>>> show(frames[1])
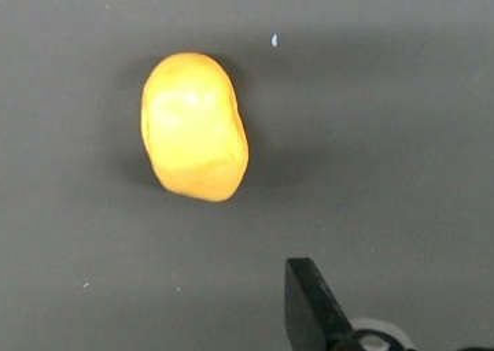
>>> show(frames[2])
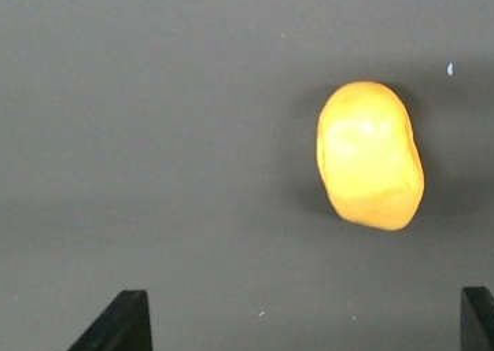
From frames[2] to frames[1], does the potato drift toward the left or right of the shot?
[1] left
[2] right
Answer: 1
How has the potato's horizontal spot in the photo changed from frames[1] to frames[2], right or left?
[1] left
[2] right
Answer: 2
